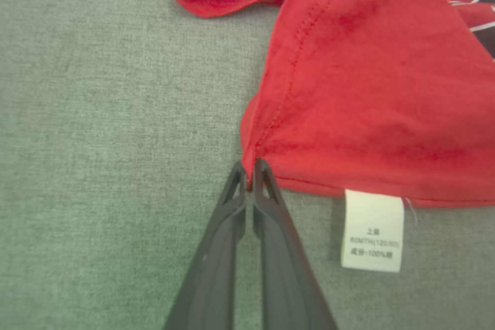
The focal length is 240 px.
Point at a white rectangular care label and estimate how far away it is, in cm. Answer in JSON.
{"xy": [373, 228], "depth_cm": 11.0}
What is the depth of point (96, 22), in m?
0.12
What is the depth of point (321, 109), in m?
0.13
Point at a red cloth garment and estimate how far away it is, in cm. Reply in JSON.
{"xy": [407, 108], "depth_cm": 12.9}
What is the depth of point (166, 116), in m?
0.11
